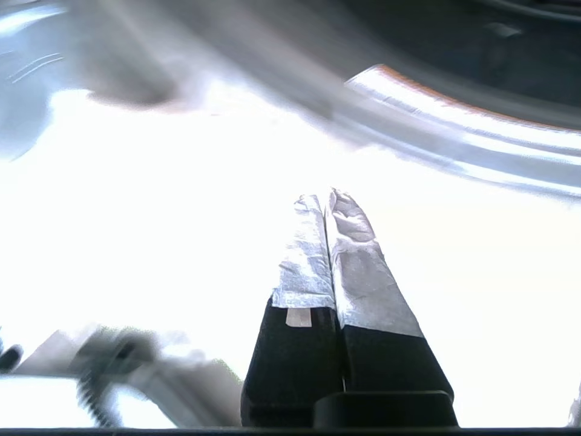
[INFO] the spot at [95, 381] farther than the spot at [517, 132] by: 8.4 cm
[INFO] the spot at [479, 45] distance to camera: 31.6 cm
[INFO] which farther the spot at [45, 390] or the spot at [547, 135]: The spot at [45, 390]
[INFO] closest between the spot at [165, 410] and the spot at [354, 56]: The spot at [354, 56]
